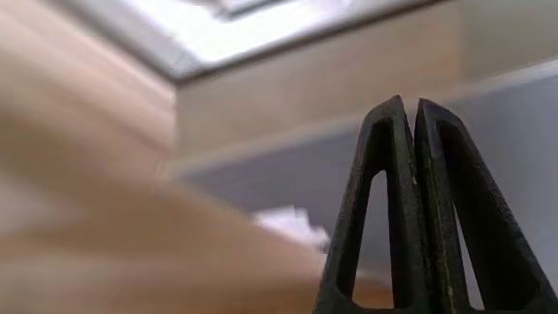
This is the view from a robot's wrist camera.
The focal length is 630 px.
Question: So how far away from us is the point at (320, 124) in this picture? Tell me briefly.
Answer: Roughly 344 mm.

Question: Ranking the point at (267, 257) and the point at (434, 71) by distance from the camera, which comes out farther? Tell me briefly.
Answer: The point at (267, 257) is further away.

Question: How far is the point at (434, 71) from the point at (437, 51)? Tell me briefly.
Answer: Just about 11 mm.

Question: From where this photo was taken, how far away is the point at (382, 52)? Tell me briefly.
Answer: Close to 335 mm.

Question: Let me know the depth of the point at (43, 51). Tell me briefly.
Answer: Looks like 429 mm.

